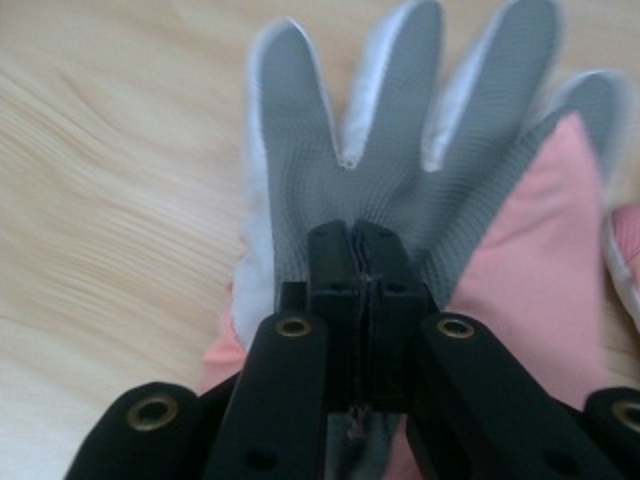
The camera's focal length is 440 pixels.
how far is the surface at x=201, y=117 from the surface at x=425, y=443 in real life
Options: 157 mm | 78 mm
157 mm
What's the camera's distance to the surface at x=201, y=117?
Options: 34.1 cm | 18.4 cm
18.4 cm
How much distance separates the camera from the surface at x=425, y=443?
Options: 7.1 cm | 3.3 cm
7.1 cm
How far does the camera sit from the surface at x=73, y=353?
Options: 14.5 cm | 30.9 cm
14.5 cm
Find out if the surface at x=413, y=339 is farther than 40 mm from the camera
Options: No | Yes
Yes
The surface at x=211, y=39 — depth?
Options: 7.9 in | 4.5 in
7.9 in
